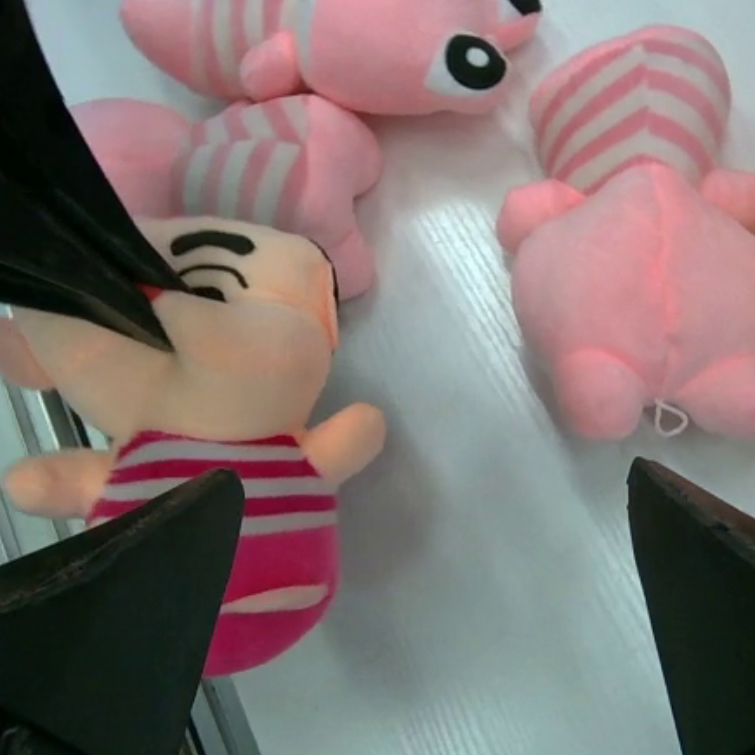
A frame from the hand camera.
[request] Would cropping away the right half of the photo leave the pig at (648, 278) in it?
A) yes B) no
[reply] B
[request] Which half of the picture (right or left) would you mask so that the pig stays visible?
A) left B) right
[reply] A
